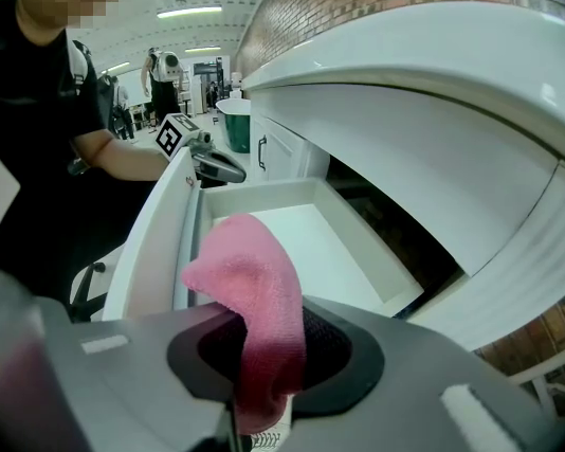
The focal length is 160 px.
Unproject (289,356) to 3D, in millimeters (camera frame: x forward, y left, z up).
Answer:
(67, -4, -64)

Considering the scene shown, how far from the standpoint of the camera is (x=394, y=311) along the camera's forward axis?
0.417ft

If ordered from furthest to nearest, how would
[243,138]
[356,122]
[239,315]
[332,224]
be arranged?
[243,138], [332,224], [356,122], [239,315]

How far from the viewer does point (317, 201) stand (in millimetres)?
318

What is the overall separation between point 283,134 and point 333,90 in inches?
8.19

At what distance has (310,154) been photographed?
0.286 metres

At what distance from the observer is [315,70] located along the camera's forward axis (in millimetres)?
129

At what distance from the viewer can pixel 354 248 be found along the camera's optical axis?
0.236 meters

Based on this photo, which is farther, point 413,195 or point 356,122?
point 356,122

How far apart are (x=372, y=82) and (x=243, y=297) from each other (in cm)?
19.7

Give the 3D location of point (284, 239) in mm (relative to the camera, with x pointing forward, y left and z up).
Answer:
(263, -3, -23)

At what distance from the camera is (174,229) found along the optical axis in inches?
5.53

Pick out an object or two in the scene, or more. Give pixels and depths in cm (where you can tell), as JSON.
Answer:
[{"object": "drawer", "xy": [278, 233]}, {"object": "cloth", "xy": [255, 296], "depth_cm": 7.3}]

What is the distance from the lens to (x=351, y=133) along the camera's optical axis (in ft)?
0.514

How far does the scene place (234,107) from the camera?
1.923m

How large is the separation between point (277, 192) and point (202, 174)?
154mm

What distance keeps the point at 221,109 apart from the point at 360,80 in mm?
2424

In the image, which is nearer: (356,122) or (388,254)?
(356,122)
